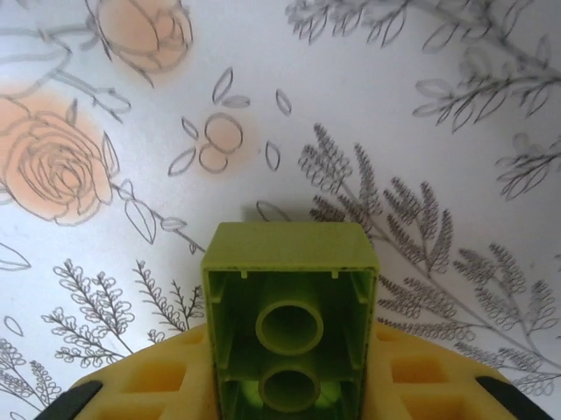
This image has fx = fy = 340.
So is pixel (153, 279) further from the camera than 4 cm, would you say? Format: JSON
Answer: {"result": true}
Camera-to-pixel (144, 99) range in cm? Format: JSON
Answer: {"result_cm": 7}
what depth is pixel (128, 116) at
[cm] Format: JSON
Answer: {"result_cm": 8}
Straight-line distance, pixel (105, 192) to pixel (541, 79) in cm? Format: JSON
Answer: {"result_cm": 10}
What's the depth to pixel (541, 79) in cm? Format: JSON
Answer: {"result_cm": 7}
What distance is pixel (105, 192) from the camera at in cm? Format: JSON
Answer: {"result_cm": 8}
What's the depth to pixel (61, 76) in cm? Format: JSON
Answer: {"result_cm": 7}
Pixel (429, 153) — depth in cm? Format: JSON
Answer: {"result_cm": 8}
